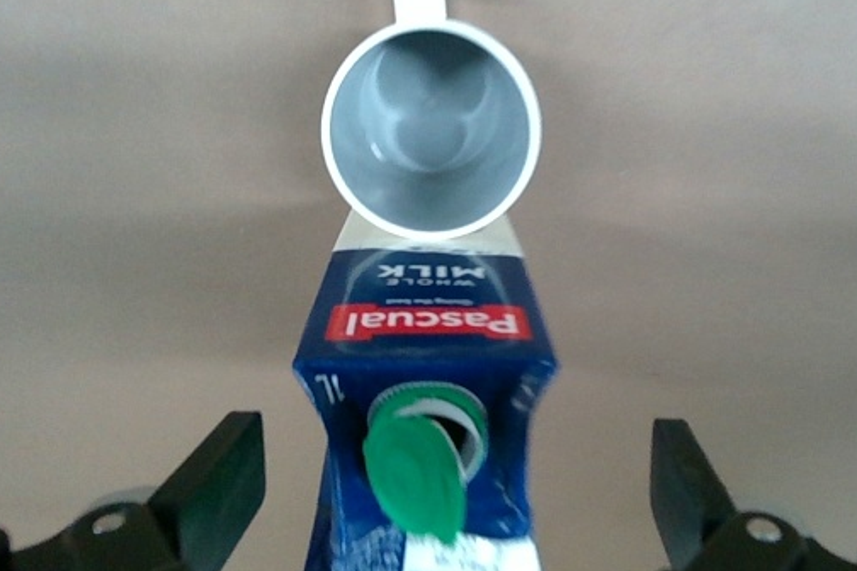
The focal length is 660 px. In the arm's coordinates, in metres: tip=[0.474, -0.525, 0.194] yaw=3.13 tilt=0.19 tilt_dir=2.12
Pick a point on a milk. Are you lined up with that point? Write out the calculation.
Milk: pixel (429, 442)
Where the gripper would land: (458, 453)
Error right in the picture ~ -0.007 m
Error up in the picture ~ 0.008 m
Picture right, in the arm's axes = (cos(yaw), sin(yaw)) = (cos(3.13), sin(3.13)) = (-1.000, 0.012)
Picture up, in the arm's axes = (-sin(yaw), cos(yaw)) = (-0.012, -1.000)
Move = error right * picture right + error up * picture up = -0.007 * (-1.000, 0.012) + 0.008 * (-0.012, -1.000) = (0.007, -0.008) m
Goal = tip + move = (0.474, -0.525) + (0.007, -0.008) = (0.481, -0.533) m
Distance to move = sqrt(0.007**2 + (-0.008)**2) = 0.011 m
Lined up (within 0.02 m)? 0.011 < 0.02, so yes
